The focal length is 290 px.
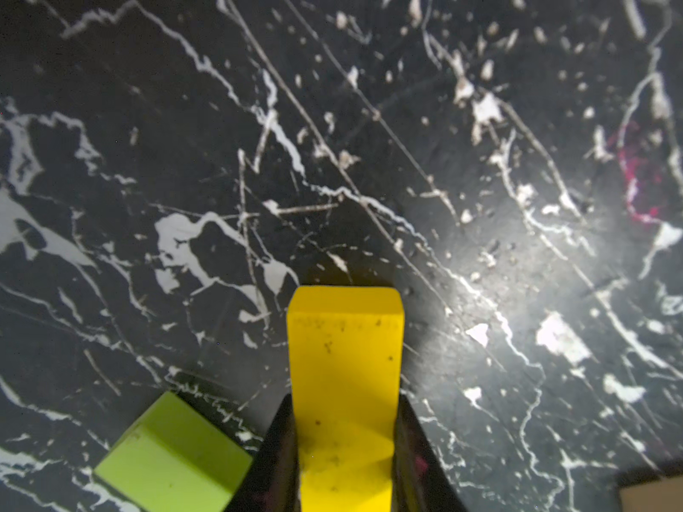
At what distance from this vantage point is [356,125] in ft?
0.232

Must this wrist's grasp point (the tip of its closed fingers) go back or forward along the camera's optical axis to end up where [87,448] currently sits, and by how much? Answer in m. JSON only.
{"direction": "forward", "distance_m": 0.023}

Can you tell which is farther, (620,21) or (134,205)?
(134,205)

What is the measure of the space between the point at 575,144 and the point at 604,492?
0.119 metres

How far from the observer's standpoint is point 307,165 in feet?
0.247

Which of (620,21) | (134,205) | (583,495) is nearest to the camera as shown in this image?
(620,21)

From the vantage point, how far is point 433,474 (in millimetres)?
62

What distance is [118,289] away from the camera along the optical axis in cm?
9.3

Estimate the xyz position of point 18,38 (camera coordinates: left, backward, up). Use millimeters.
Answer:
(79, -72, 50)

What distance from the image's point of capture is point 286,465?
0.071 meters

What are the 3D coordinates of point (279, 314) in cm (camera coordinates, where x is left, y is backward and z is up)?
(1.9, -9.1, -1.7)

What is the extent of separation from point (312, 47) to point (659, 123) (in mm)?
83

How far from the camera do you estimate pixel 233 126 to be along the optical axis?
7.4cm

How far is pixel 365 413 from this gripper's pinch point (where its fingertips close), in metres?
0.018

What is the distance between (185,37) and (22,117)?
0.166ft

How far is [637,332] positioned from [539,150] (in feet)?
0.200

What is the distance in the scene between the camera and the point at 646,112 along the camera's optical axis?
0.209 feet

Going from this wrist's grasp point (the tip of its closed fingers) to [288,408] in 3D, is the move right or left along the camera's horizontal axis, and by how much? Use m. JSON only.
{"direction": "left", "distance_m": 0.020}

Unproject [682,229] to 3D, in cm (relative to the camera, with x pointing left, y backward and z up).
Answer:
(-8.9, -7.1, 0.7)

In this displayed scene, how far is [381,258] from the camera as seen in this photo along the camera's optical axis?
81 millimetres

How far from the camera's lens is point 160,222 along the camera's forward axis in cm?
8.4

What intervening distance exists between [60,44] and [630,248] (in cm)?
15.3

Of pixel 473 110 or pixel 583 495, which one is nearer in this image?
pixel 473 110

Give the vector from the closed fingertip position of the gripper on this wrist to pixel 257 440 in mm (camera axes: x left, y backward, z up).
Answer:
(35, -13, -15)

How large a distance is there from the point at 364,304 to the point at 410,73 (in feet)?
0.175

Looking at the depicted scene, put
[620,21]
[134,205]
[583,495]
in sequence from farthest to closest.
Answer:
1. [583,495]
2. [134,205]
3. [620,21]

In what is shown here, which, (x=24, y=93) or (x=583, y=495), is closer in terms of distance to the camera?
(x=24, y=93)
